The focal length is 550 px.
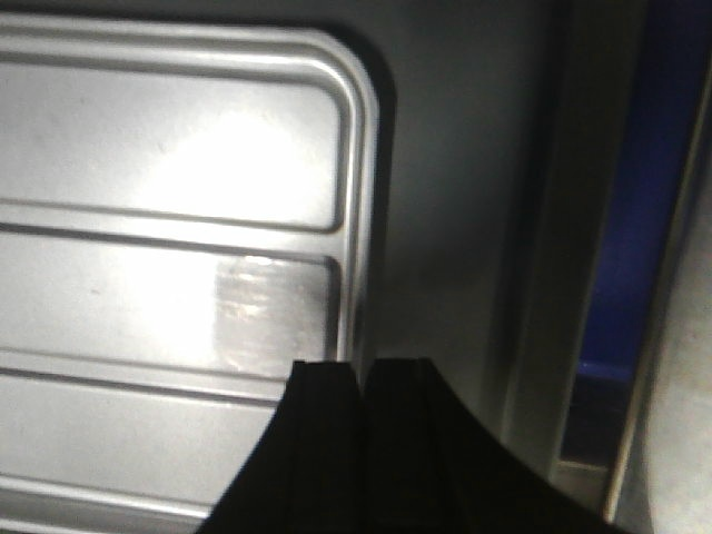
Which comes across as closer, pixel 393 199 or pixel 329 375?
pixel 329 375

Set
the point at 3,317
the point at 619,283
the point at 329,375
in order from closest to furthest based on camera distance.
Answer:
the point at 329,375 < the point at 619,283 < the point at 3,317

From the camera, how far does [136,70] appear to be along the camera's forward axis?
0.476 feet

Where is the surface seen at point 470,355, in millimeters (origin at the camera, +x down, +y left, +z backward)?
(31, -33, -160)

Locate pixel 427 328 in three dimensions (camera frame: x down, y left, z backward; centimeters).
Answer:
(2.3, -2.1, -15.9)

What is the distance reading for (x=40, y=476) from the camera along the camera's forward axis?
0.601ft

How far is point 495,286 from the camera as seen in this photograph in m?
0.154

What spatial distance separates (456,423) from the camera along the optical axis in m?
0.087

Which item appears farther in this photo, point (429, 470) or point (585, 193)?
point (585, 193)

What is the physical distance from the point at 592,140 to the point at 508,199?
0.087ft

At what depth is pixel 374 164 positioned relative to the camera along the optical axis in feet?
0.476

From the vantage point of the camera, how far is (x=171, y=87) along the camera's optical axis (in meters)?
0.145

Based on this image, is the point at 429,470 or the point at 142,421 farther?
the point at 142,421

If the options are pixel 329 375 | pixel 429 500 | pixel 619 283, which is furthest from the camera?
pixel 619 283

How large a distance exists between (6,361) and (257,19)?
0.433 ft

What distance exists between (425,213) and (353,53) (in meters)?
0.045

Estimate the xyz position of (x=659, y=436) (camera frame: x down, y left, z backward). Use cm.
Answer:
(4.7, -7.6, -13.9)

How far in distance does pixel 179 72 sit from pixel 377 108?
0.172 ft

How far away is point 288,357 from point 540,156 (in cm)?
9.1

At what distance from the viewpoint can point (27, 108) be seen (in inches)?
5.95

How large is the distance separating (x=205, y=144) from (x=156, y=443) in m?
0.097

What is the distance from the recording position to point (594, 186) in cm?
12.9

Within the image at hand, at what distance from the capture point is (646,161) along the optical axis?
12.9 cm
